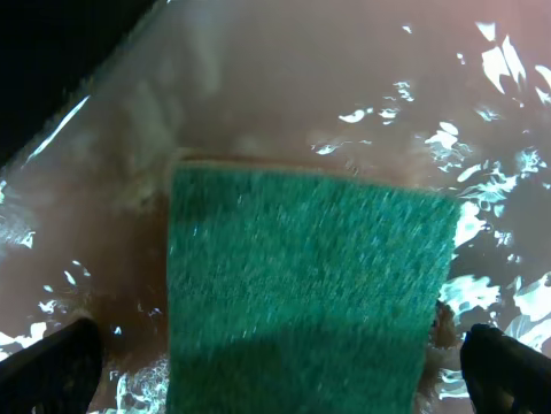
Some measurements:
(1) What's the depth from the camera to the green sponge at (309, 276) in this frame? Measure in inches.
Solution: Around 3.6 inches.
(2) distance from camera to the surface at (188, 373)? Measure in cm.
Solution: Around 9.3 centimetres.
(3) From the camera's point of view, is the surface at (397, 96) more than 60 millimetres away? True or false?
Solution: True.
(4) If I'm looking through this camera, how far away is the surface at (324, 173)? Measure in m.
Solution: Around 0.092 metres.
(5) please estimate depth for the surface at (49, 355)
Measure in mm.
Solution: Around 76 millimetres.
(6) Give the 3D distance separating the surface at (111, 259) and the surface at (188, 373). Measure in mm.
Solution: Around 34 millimetres.
